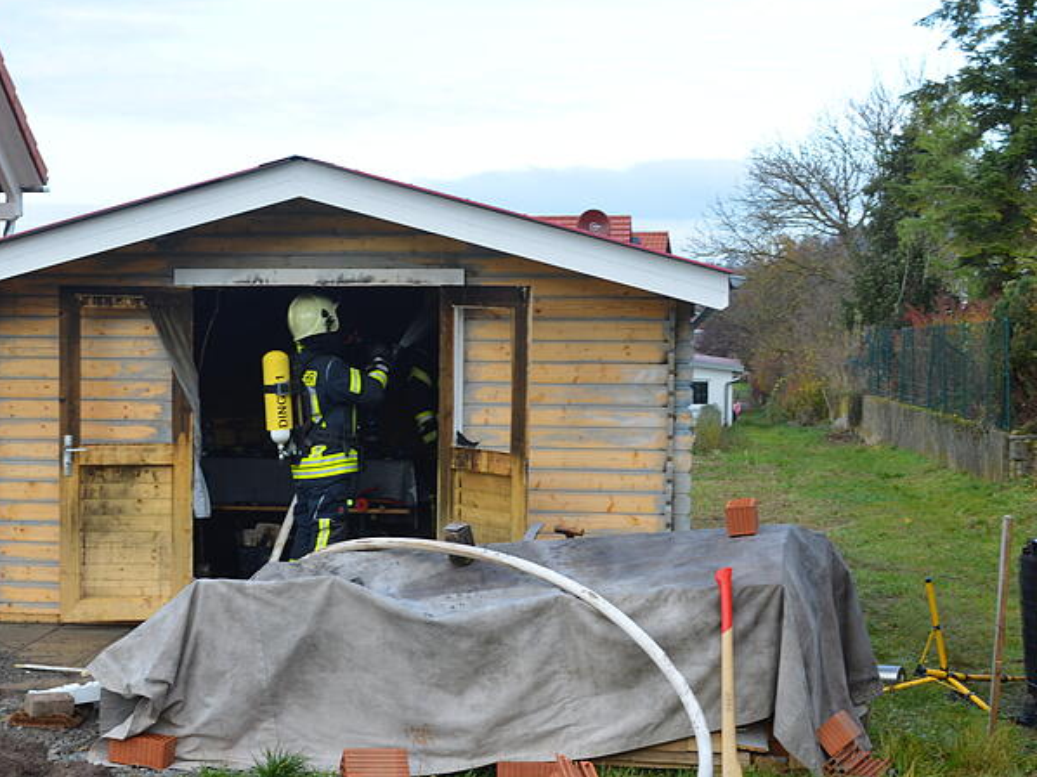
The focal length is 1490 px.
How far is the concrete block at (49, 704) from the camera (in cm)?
779.3
